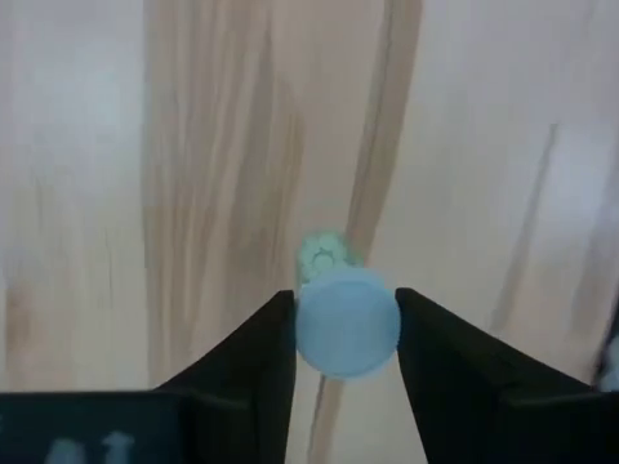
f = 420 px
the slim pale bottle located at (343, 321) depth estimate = 11.0 cm
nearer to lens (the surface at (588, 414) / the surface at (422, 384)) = the surface at (588, 414)
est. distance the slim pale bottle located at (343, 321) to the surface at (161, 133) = 10.4 cm
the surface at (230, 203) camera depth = 17.0 cm
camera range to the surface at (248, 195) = 17.0 cm
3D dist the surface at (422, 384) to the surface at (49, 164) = 15.4 cm
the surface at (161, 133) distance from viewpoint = 16.1 cm
